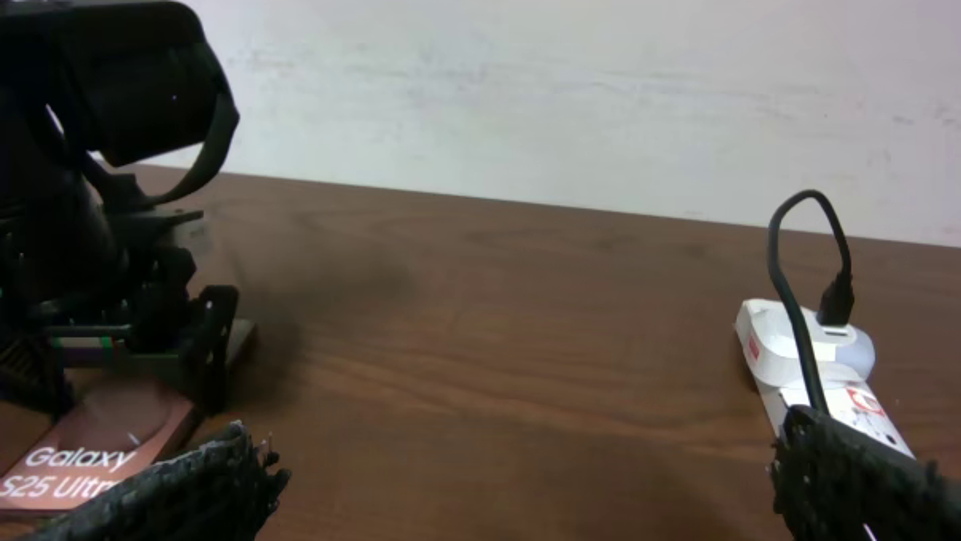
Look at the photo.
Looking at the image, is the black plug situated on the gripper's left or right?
right
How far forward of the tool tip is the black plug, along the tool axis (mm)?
approximately 221 mm
